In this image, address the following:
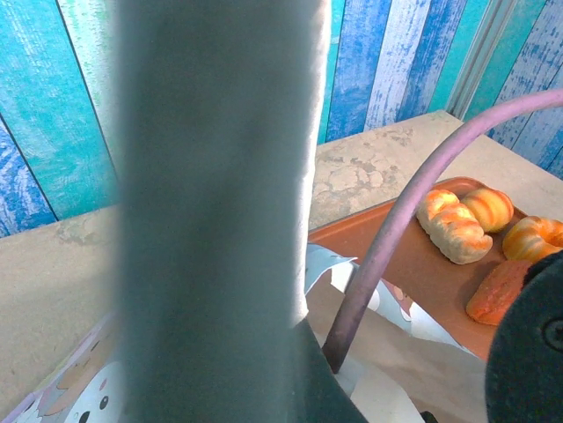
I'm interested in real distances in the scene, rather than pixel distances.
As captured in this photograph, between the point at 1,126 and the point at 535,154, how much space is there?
897mm

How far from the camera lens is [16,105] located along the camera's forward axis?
386 mm

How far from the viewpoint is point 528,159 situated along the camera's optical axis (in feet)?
2.34

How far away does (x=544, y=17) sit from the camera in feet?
2.03

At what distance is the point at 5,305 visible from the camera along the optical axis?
381mm

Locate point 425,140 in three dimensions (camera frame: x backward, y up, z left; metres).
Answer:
(-0.683, 0.142, -0.284)

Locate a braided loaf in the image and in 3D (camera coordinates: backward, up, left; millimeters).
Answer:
[453, 227], at (-447, -21, -223)

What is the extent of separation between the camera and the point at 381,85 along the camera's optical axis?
0.66 m

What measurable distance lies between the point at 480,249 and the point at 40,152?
0.57m

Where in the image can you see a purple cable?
[396,239]

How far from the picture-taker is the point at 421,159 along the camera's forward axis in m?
0.63

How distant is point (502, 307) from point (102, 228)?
0.51 m

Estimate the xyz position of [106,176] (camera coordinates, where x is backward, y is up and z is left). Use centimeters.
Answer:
(-49.2, 5.1, 25.4)

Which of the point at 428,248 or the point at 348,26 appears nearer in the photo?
the point at 428,248

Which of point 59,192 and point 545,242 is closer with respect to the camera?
point 545,242

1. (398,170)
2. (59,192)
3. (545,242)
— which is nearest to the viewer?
(545,242)

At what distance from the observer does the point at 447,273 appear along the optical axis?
1.460ft

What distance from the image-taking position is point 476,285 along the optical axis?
43.4 cm
